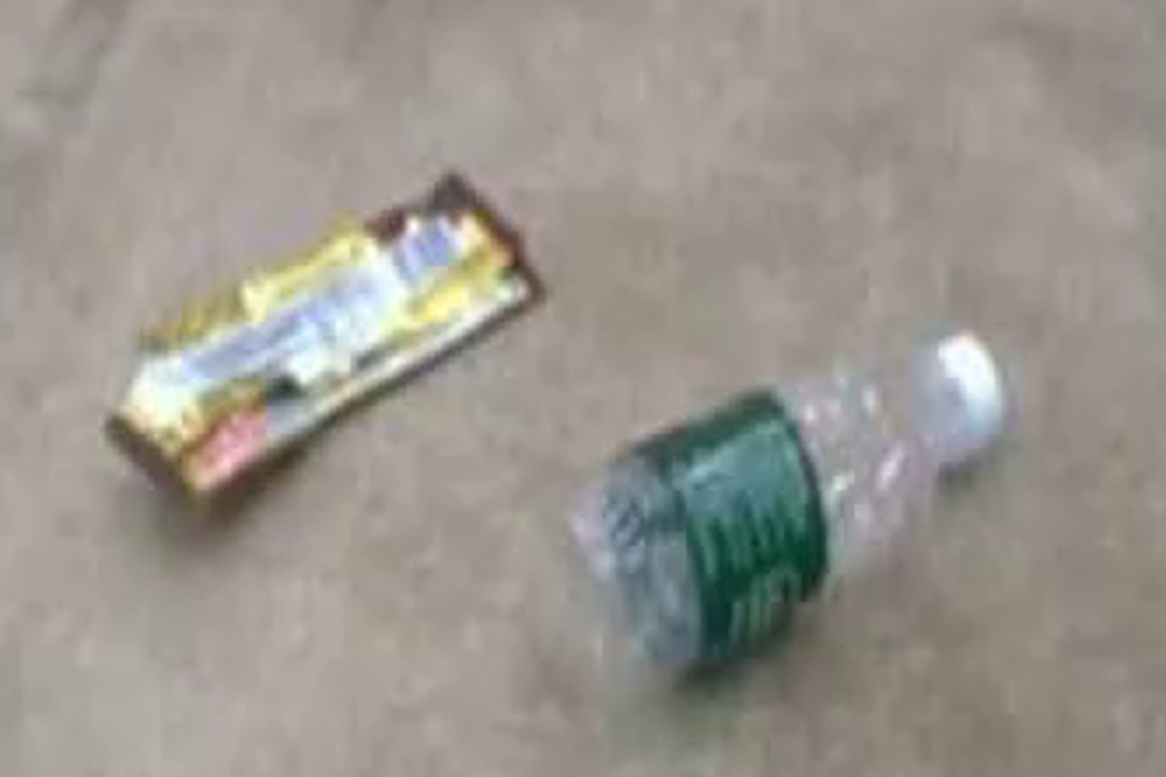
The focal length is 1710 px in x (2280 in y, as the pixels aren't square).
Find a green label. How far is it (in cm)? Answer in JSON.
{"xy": [733, 470], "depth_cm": 57.1}
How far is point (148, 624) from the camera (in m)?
0.658
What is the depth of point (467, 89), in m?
0.920
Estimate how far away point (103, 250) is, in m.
0.858
